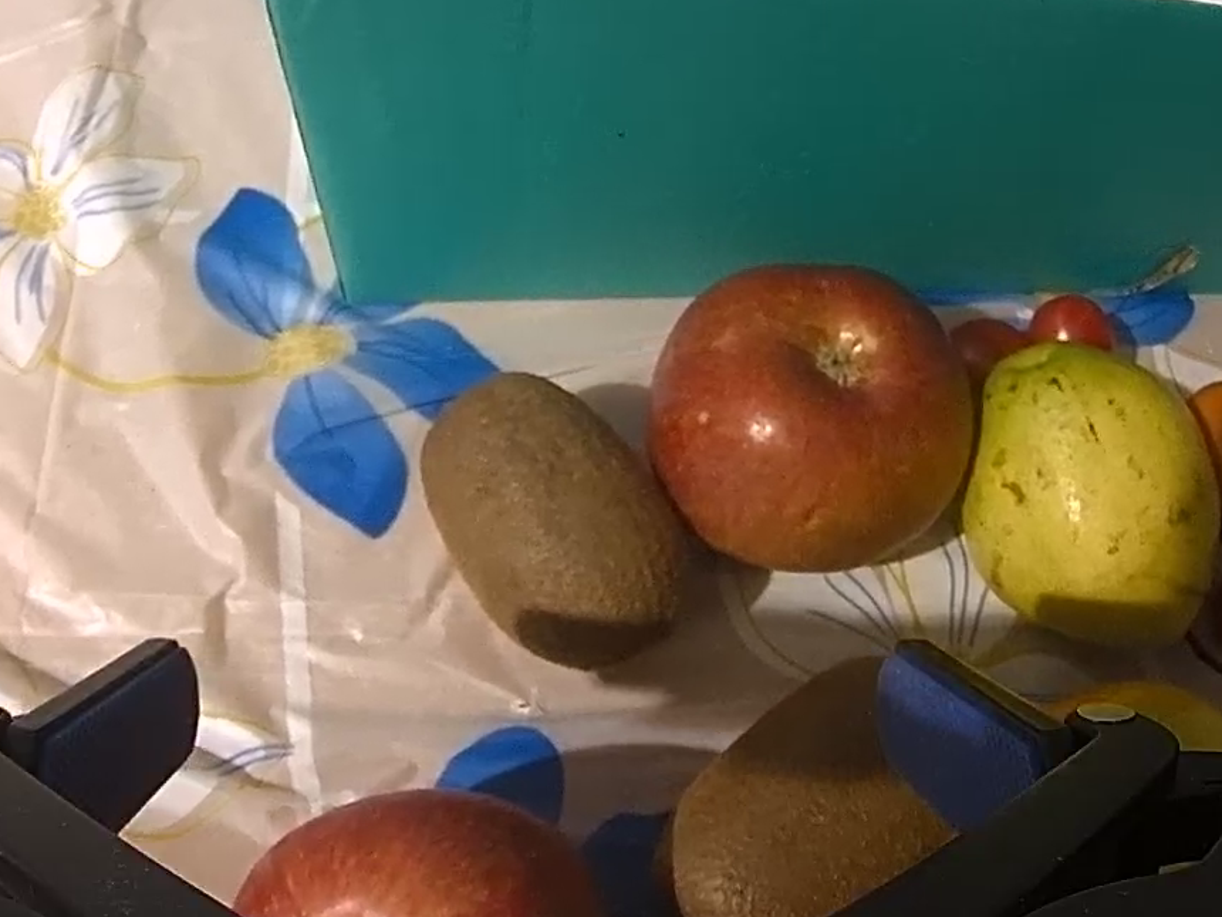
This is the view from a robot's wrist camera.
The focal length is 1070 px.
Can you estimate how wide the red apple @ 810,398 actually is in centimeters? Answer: 6.6cm.
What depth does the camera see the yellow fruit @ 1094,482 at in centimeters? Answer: 18.7cm.
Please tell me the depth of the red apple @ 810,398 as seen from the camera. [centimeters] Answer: 19.5cm.
